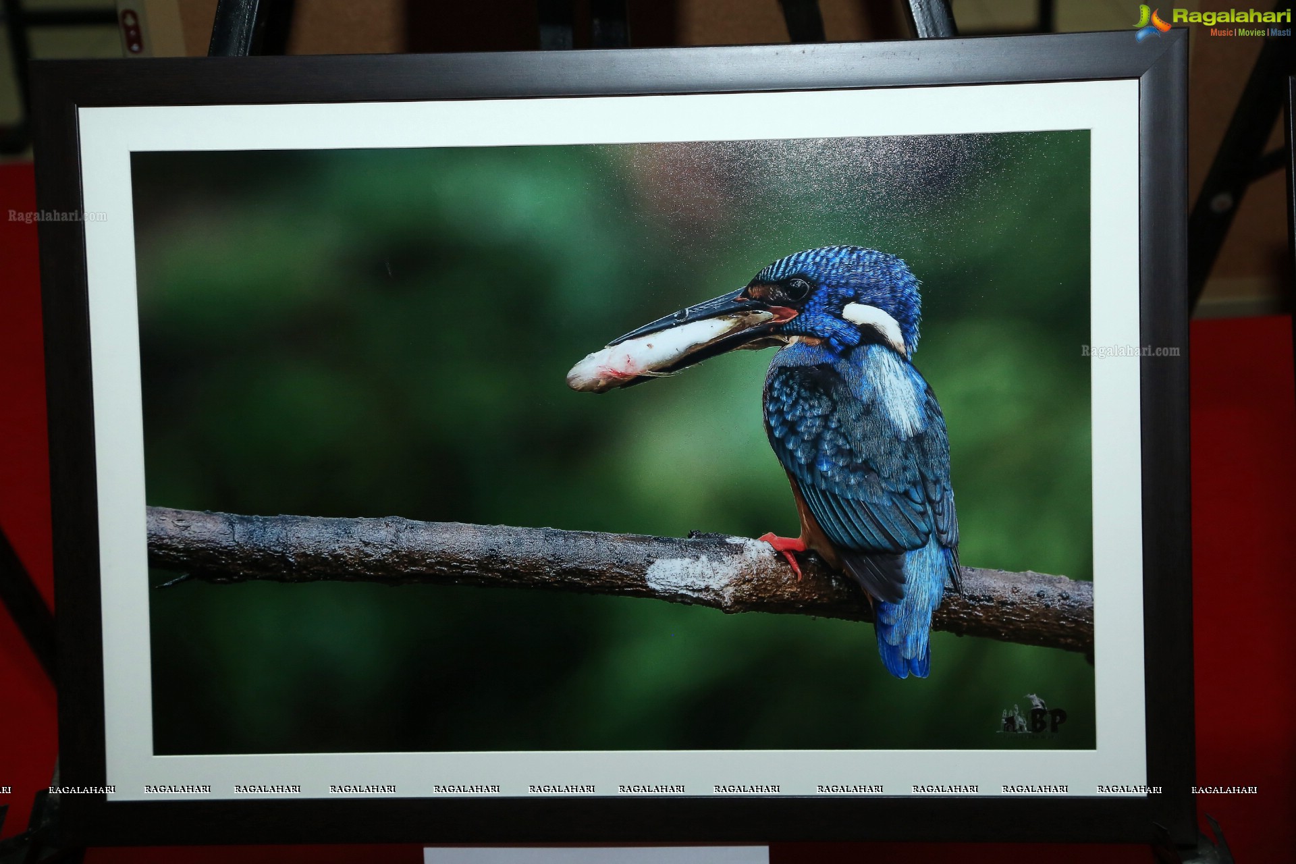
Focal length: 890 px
Measure longest side of the framed photograph seen at (586,513). Report lengths in cm. Roughly is fine. Leave out the unit. Answer: 55
